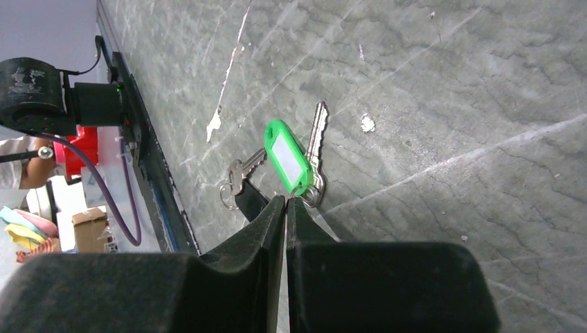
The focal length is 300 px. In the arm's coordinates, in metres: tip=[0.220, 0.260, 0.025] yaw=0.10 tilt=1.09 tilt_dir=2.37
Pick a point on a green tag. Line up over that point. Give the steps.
Green tag: pixel (286, 155)
Spot straight below the gripper: (310, 198)
Gap right in the image ≈ -0.016 m
Gap up in the image ≈ 0.022 m
Image right, in the arm's axes = (cos(yaw), sin(yaw)) = (cos(0.10), sin(0.10)) = (0.995, 0.100)
Image up, in the arm's axes = (-sin(yaw), cos(yaw)) = (-0.100, 0.995)
Move = gap right · image right + gap up · image up = -0.016 · (0.995, 0.100) + 0.022 · (-0.100, 0.995) = (-0.018, 0.020) m
Goal = tip + move = (0.220, 0.260) + (-0.018, 0.020) = (0.202, 0.280) m
Distance to move = √((-0.018)² + 0.020²) = 0.027 m
Lined up before the move (within 0.02 m)? 0.027 ≥ 0.02, so no
